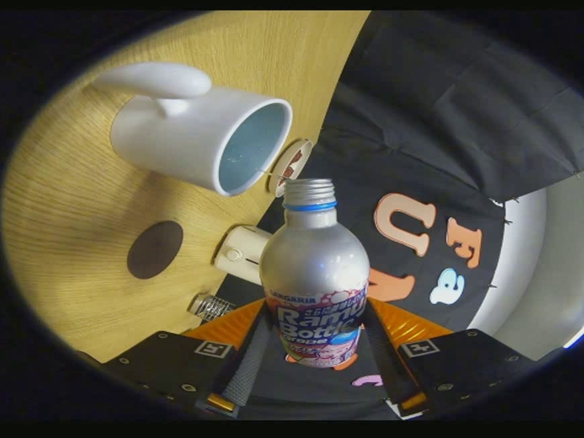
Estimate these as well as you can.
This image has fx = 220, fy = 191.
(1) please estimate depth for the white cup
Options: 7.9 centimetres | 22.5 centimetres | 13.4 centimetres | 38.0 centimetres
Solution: 7.9 centimetres
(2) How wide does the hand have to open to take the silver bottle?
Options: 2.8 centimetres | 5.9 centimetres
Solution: 5.9 centimetres
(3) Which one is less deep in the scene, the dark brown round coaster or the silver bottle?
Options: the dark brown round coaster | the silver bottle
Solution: the silver bottle
